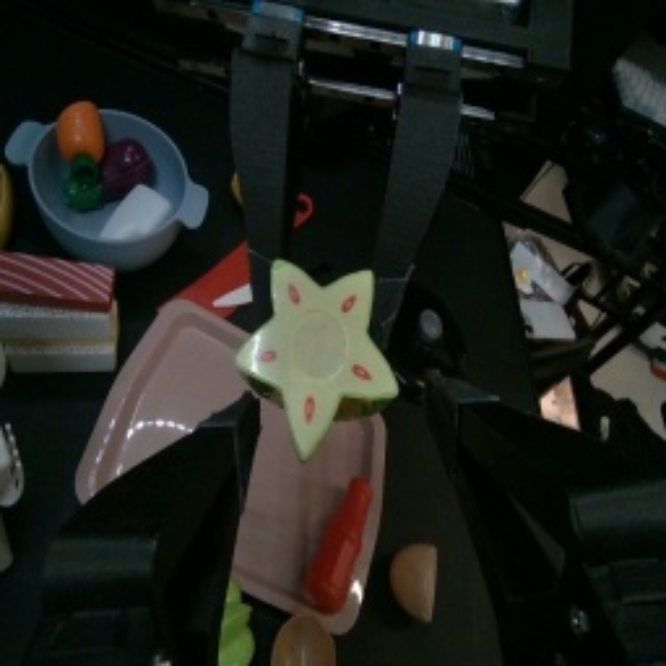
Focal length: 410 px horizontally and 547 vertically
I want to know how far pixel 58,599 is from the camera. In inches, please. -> 2.7 in.
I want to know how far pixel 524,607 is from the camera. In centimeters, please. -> 10.0 cm.
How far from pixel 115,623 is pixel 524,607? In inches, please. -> 3.6 in.
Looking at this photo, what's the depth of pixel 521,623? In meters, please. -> 0.099 m.
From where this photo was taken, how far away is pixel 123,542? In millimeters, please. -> 70 mm.
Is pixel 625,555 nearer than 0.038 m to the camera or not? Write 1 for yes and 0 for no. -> 0
